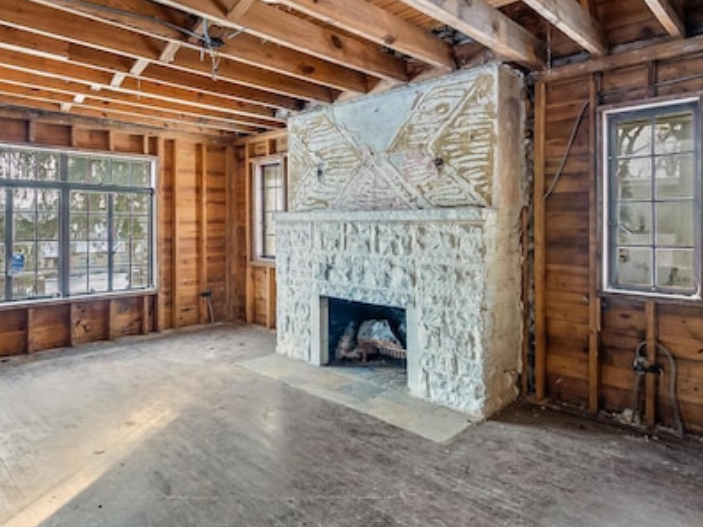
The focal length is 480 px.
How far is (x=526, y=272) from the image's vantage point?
14.0 ft

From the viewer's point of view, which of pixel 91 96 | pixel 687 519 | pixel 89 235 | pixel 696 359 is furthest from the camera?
pixel 89 235

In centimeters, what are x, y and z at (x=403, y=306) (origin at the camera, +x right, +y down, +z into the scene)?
(42, 36, 434)

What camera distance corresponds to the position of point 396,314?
5.18 m

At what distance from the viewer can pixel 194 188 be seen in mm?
6559

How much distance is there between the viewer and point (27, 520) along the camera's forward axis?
228 cm

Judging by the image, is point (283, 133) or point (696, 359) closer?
point (696, 359)

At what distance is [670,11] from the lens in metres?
3.15

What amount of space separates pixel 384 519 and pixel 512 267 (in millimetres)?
2327

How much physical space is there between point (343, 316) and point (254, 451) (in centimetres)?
238

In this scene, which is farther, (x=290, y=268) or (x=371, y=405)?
(x=290, y=268)

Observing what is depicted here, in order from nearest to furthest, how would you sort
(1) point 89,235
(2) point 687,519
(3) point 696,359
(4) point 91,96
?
(2) point 687,519
(3) point 696,359
(4) point 91,96
(1) point 89,235

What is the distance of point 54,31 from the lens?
280 centimetres

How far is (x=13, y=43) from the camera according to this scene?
2.97m

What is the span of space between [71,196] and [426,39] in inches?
170

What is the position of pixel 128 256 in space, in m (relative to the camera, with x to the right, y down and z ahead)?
(-2.94, -0.10, 5.98)

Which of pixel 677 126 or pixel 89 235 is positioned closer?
pixel 677 126

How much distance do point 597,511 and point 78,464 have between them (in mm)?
2896

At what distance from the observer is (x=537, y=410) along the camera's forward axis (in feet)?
13.5

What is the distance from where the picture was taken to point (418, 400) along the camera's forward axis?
4209mm

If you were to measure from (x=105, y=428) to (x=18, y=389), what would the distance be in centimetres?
137

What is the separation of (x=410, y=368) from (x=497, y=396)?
691mm

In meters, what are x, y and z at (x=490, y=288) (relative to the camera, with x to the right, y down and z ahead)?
(1.02, 0.17, 3.89)
